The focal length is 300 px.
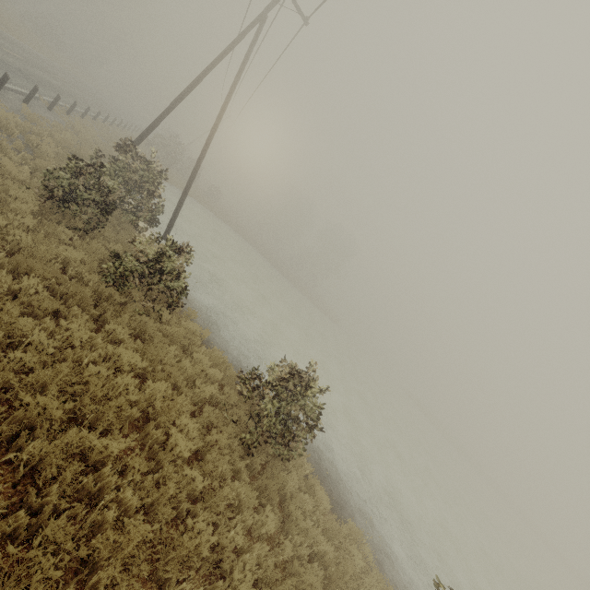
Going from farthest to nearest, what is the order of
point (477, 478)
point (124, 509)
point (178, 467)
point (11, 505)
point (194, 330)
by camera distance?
point (477, 478)
point (194, 330)
point (178, 467)
point (124, 509)
point (11, 505)

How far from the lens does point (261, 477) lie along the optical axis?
645 cm

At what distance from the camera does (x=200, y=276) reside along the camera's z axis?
15875 millimetres

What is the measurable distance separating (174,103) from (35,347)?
12.7 m

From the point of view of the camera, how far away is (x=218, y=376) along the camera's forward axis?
7.55 m

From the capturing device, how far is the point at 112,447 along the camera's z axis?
4.45 meters

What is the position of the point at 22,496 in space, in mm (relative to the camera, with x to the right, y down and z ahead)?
(-3378, 2498, 3658)

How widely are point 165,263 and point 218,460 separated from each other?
5026mm

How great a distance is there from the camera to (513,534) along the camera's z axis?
32.9 meters

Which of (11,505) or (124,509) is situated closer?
(11,505)

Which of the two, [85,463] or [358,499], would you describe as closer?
[85,463]

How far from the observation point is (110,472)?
4270 millimetres

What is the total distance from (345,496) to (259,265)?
29.6m

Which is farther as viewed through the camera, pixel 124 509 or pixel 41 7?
pixel 41 7

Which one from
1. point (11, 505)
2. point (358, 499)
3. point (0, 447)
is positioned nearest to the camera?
point (11, 505)

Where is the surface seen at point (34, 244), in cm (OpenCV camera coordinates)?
(-607, -117, 688)

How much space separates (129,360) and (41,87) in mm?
21890

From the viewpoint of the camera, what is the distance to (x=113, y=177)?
34.9ft

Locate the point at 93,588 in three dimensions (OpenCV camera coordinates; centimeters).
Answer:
(-233, 340, 342)

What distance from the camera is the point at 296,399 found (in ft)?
23.9
